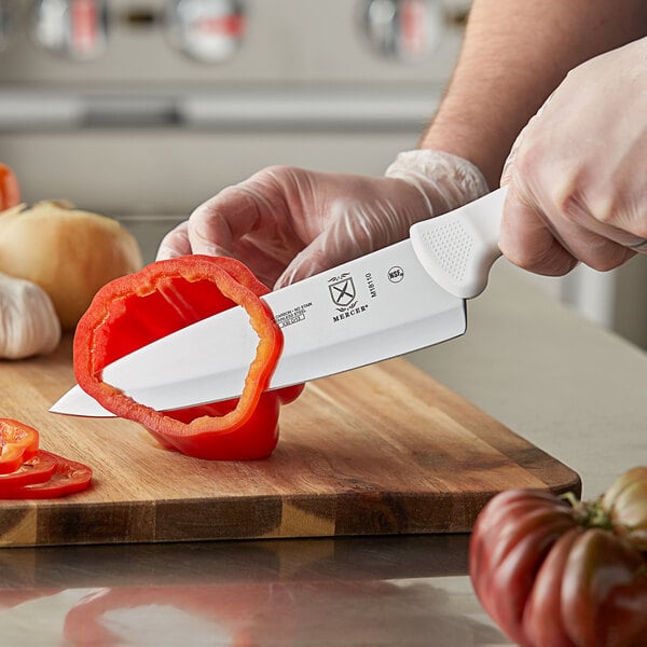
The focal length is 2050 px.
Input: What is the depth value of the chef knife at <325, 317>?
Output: Roughly 1045 mm
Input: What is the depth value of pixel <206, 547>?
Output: Roughly 973 mm
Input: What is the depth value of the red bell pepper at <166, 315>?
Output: Roughly 1088 mm
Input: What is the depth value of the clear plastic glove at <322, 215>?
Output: Roughly 1170 mm
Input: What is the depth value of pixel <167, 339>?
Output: Roughly 1063 mm
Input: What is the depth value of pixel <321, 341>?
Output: Roughly 1045 mm
